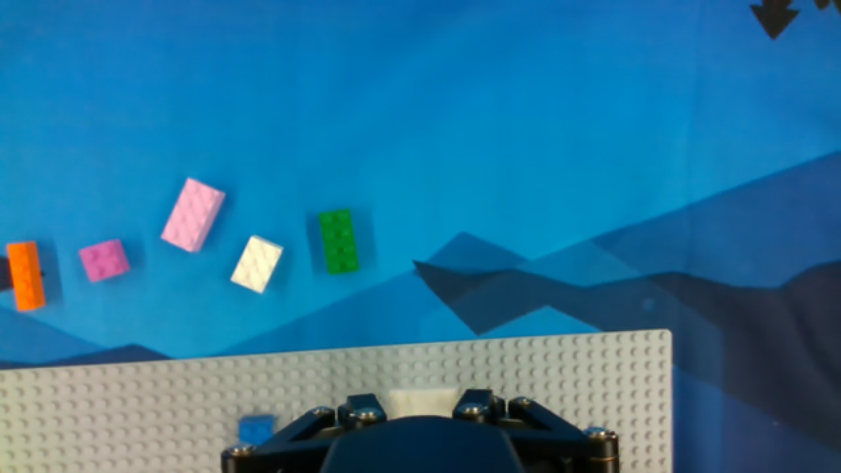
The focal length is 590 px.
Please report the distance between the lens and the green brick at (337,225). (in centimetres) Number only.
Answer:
29.6
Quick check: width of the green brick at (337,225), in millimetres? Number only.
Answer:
16
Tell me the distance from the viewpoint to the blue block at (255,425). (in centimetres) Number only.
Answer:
29.8
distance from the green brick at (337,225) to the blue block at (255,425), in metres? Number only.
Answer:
0.108
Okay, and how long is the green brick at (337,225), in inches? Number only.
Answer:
1.2
